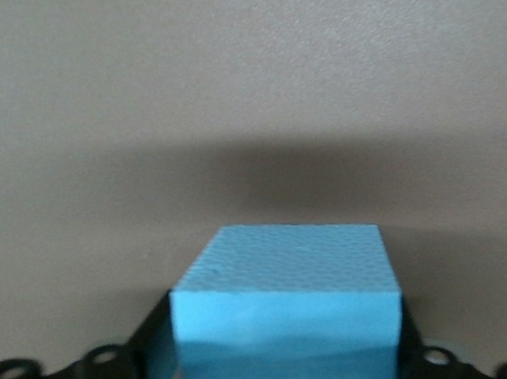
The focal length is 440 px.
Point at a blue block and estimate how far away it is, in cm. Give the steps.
Location: (287, 310)
Edge pixels: (172, 317), (400, 317)
Apparent size = 400 - 172 = 228 px
True size: about 6.0 cm
Depth = focal length * true size / apparent size = 440 * 6.0 / 228 = 11.6 cm
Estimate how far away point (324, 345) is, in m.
0.116
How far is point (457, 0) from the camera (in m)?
0.146
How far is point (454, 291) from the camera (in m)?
0.162
